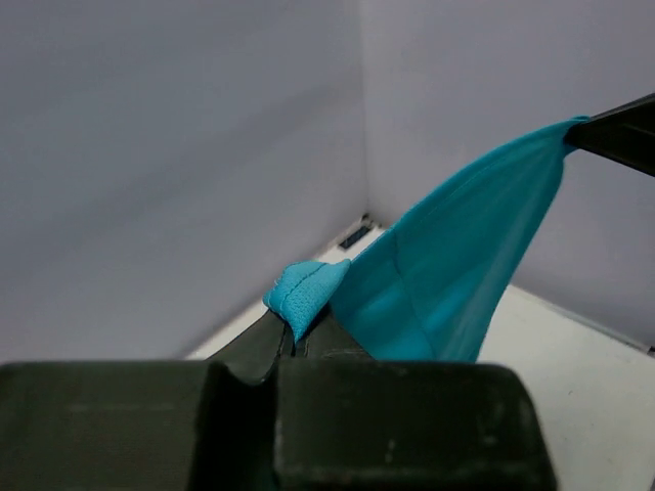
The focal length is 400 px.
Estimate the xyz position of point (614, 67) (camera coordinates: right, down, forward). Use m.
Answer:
(0.411, -0.254, 0.554)

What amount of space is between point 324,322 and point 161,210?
0.611m

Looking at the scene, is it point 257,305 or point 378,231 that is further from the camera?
point 378,231

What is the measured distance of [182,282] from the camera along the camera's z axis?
29.16 inches

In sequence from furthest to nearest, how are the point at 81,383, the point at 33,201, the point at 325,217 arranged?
the point at 325,217, the point at 33,201, the point at 81,383

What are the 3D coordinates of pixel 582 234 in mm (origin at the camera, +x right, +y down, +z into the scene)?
(471, -26, 713)

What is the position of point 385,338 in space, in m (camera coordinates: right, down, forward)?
(0.032, 0.043, 0.193)

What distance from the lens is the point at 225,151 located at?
69.7 cm

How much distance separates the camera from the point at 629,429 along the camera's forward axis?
23.59 inches

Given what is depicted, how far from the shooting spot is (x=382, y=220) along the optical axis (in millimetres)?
1090

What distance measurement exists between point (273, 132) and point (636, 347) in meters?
0.768

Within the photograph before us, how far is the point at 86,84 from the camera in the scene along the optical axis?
504 mm

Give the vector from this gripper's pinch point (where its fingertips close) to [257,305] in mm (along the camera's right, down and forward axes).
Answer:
(-132, 106, 734)

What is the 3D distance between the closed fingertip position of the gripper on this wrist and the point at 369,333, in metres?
0.052

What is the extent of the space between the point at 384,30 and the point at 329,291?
2.620 ft

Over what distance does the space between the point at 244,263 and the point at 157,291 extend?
0.615 feet

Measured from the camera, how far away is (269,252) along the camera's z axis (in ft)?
2.880

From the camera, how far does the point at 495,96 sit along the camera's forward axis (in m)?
0.695

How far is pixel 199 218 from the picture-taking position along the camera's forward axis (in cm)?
71.2

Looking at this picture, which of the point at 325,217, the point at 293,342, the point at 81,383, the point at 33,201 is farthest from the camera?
the point at 325,217

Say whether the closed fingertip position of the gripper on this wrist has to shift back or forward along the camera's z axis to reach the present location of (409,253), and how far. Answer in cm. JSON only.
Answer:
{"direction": "forward", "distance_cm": 5.7}

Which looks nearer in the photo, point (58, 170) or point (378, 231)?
point (58, 170)

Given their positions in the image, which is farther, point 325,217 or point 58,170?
point 325,217

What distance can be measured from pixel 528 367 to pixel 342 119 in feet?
2.004

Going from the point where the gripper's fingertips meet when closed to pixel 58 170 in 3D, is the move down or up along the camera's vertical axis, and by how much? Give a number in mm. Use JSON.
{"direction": "up", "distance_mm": 120}

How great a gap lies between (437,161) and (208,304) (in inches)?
22.23

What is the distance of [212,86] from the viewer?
0.629 meters
